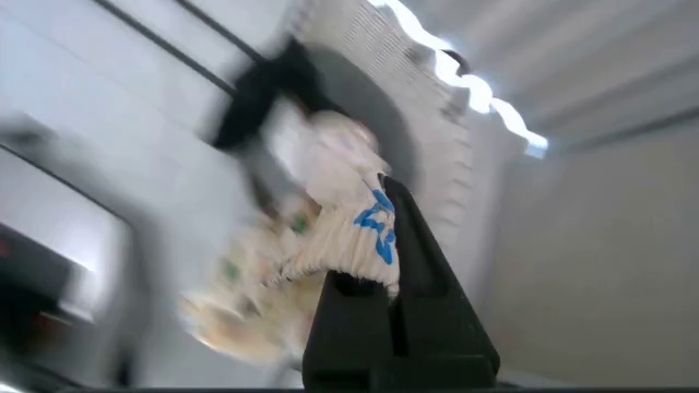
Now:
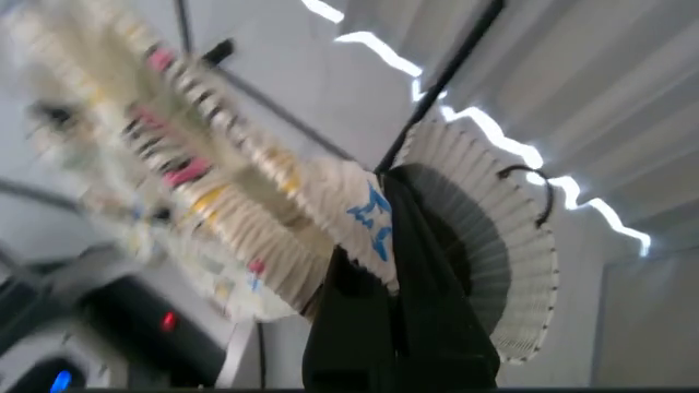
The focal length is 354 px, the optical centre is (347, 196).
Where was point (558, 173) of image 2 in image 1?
[470, 71]
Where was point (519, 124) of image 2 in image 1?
[436, 14]
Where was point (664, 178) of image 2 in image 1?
[563, 77]
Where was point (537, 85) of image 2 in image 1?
out of view
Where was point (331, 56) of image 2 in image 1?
out of view
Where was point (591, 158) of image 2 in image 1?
[502, 55]
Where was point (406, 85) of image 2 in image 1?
out of view
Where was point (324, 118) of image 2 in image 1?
out of view
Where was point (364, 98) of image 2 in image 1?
out of view
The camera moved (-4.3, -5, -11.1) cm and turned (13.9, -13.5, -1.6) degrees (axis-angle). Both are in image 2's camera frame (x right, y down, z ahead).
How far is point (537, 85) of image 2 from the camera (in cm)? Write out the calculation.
Same point in image 1: out of view, so can't triangulate
Depth by eye ≈ 121.4 cm
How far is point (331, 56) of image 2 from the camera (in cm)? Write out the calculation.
Same point in image 1: out of view, so can't triangulate
Depth by eye ≈ 140.6 cm
